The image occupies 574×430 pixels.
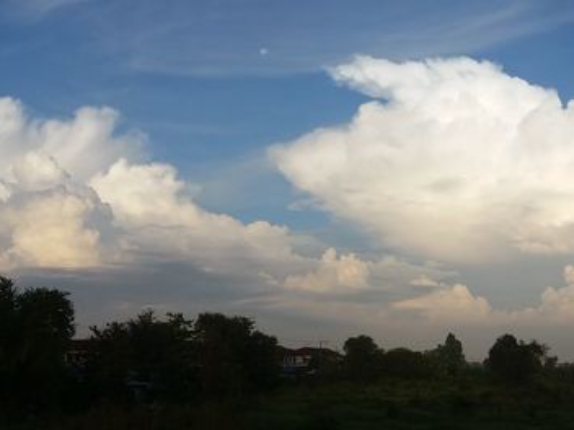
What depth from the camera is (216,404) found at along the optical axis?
36.0 metres

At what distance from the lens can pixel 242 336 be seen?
58.7 metres

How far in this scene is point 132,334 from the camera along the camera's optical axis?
159 ft

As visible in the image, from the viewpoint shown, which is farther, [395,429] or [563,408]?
[563,408]

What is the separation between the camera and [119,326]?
157 feet

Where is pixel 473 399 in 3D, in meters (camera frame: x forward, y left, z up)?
(45.44, -9.96, -9.88)

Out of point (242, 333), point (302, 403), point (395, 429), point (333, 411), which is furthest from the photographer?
point (242, 333)

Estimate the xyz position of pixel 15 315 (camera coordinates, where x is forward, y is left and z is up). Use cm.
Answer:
(3942, 1240, -459)

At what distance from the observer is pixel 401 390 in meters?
55.4

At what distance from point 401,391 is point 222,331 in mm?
12395

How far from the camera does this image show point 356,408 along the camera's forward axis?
129 feet

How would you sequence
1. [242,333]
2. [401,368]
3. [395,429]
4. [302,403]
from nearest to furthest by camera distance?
[395,429], [302,403], [242,333], [401,368]

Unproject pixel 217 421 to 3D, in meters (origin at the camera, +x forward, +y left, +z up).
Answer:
(27.59, 2.23, -6.64)

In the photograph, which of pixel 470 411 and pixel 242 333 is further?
pixel 242 333

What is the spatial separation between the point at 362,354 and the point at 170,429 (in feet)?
156

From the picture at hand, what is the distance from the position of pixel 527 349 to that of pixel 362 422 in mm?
42601

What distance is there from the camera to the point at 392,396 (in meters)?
50.1

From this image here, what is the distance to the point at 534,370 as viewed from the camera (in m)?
71.5

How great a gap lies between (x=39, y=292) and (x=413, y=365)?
41546mm

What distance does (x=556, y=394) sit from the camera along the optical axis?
48.9 metres

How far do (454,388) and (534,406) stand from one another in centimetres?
1627

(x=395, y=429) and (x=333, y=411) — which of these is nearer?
(x=395, y=429)

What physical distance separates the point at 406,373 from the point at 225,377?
1018 inches
